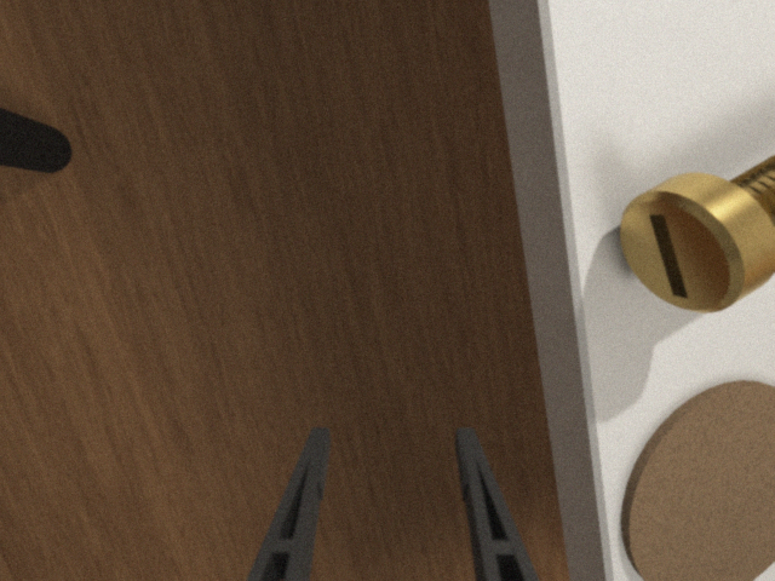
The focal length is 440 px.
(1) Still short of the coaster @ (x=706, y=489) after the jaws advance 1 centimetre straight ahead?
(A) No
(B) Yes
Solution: (B)
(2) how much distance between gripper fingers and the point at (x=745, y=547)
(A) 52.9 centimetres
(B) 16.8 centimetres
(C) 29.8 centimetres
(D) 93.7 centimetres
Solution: (B)
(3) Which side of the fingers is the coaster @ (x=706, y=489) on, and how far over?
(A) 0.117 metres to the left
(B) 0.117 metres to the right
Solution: (B)
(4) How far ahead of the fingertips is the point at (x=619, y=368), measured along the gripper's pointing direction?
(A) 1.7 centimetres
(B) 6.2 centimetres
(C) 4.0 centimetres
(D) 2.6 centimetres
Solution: (C)
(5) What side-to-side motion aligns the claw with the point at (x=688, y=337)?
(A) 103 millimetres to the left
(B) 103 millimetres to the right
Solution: (B)
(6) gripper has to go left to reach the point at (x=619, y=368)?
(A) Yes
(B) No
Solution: (B)
